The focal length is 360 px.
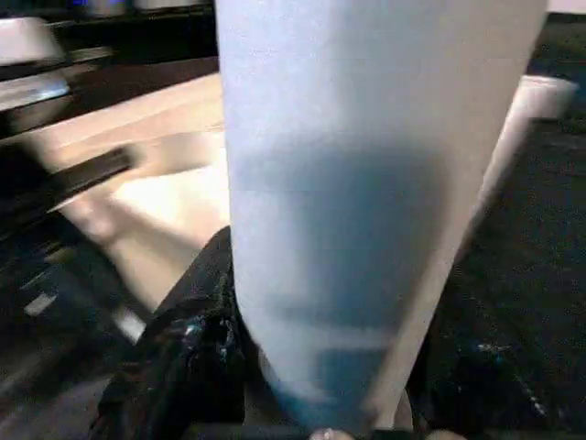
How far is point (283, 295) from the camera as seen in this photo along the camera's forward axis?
6.1 cm

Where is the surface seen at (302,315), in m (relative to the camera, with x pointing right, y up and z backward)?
(0.001, -0.016, -0.061)

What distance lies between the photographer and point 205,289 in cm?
7.2

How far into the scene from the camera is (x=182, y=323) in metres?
0.064

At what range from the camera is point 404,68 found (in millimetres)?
40

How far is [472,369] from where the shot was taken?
63 millimetres

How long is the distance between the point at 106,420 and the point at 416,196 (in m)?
0.054

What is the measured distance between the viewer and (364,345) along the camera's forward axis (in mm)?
64

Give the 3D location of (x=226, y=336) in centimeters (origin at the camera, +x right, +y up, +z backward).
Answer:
(-1.3, -2.2, -6.9)

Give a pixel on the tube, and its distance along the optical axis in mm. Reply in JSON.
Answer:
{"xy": [366, 182], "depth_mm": 47}

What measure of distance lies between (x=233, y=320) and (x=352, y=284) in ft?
0.089

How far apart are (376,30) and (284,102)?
0.043 ft

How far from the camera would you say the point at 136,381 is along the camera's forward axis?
0.181ft

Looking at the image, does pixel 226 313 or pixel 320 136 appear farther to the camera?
pixel 226 313

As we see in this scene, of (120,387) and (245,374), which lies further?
(245,374)

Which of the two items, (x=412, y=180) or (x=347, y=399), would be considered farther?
(x=347, y=399)

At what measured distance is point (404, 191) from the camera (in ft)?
0.157

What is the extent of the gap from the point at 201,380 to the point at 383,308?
0.111 feet
